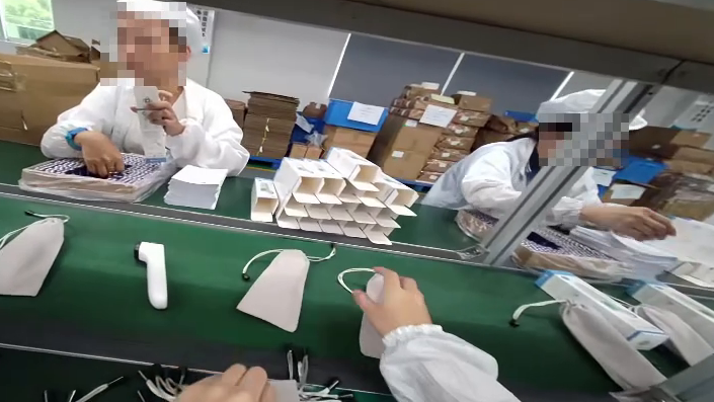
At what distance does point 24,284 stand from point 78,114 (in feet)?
2.23

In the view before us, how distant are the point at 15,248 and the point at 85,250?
89 mm

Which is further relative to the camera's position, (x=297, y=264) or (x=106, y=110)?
(x=106, y=110)

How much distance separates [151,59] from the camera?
720 mm

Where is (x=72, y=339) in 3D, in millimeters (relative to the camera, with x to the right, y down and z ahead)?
(-291, 195, 260)

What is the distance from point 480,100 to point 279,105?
2067 mm

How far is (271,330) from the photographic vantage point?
0.38 metres

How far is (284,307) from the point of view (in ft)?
1.33

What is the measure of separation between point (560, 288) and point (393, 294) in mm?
462

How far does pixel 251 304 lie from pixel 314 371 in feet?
0.39

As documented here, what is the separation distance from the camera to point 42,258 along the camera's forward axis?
328 millimetres

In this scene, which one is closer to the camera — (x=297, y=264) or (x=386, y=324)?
(x=386, y=324)

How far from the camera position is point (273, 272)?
1.461ft

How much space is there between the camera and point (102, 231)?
444mm

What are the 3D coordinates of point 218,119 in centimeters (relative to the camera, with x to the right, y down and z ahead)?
(-39.2, -31.2, 83.8)

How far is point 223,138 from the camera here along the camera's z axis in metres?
0.82

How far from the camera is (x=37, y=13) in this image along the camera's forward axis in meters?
5.07

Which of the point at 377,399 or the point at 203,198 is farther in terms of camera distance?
the point at 203,198

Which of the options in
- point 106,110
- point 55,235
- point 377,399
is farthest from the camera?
point 106,110

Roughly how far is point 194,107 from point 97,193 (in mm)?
446

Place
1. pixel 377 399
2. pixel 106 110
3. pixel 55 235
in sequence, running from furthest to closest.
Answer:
pixel 106 110 > pixel 55 235 > pixel 377 399

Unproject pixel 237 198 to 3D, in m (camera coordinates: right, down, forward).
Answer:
(-0.341, -0.012, 0.862)

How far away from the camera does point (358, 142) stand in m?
3.40
